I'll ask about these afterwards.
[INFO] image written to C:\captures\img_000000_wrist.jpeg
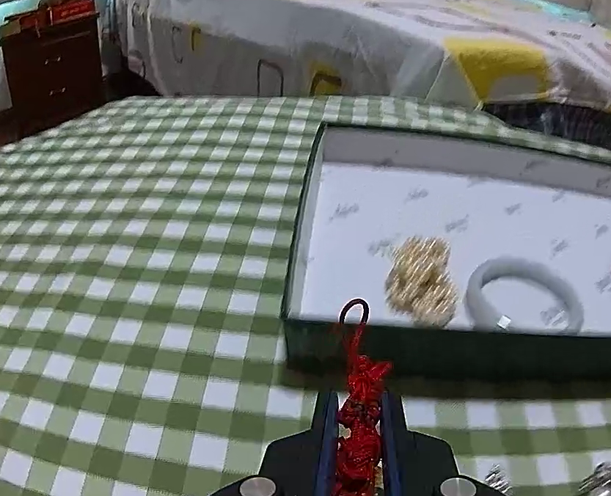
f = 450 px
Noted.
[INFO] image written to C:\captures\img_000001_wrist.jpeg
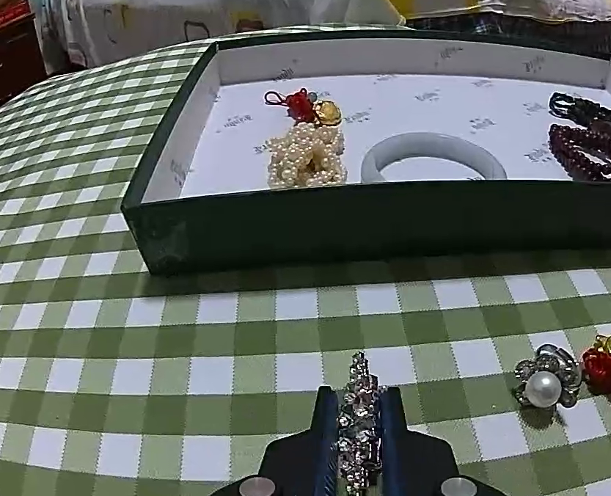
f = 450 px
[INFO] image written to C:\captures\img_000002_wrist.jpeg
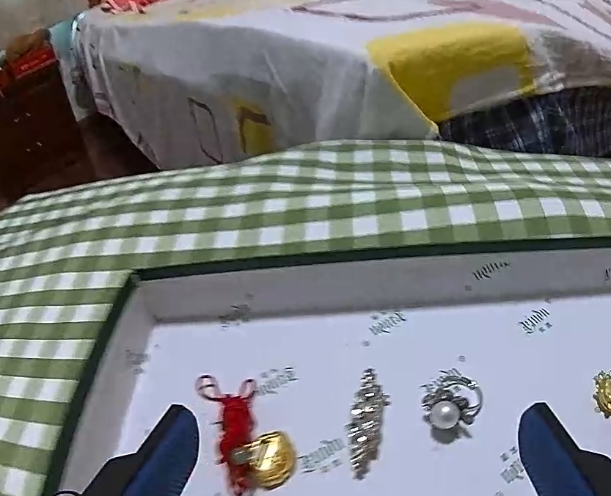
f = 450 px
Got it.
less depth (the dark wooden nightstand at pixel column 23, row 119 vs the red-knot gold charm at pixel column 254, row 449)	red-knot gold charm
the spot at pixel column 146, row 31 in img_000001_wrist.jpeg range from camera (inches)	36.8
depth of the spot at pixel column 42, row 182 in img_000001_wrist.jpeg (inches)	9.7
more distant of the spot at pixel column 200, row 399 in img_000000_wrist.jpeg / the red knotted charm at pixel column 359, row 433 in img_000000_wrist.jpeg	spot at pixel column 200, row 399 in img_000000_wrist.jpeg
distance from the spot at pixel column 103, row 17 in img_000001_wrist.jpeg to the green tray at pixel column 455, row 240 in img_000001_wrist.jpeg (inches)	54.0
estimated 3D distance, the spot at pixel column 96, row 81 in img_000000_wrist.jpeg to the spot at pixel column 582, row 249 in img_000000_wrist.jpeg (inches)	81.4
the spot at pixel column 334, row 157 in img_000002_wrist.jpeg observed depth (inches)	14.2
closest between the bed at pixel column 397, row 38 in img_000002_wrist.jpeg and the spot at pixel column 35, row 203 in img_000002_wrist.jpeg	bed at pixel column 397, row 38 in img_000002_wrist.jpeg
